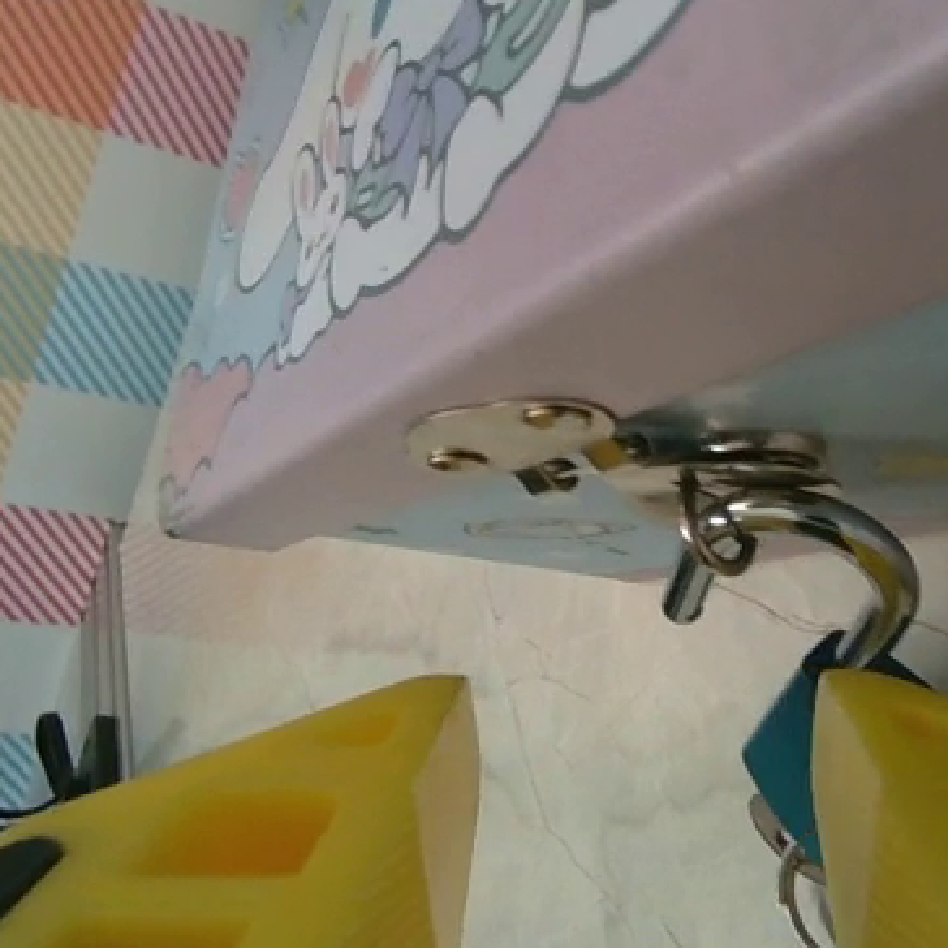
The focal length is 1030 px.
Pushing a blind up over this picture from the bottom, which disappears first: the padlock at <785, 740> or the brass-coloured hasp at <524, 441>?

The padlock.

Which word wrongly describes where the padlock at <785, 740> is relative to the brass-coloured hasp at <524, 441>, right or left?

Left.

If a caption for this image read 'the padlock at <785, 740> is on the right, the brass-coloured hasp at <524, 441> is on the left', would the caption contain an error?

No.

